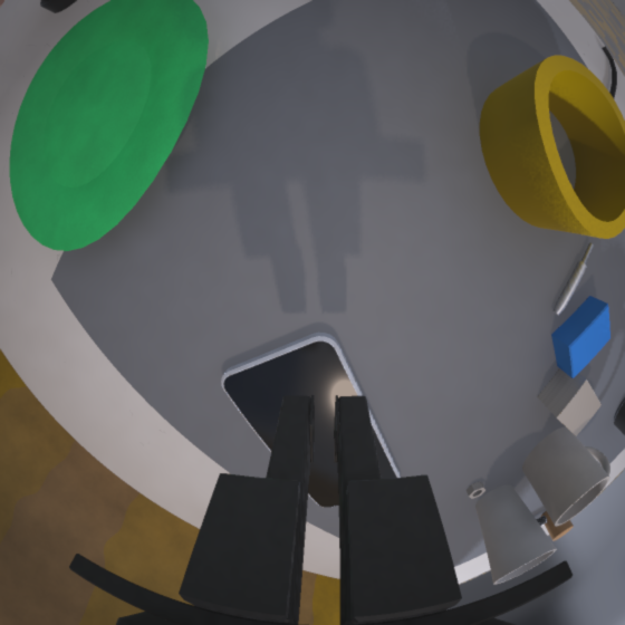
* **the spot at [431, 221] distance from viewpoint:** 12.4 cm
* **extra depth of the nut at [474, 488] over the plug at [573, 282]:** 6.5 cm
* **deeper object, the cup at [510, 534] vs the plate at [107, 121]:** the cup
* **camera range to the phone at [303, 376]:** 14.6 cm
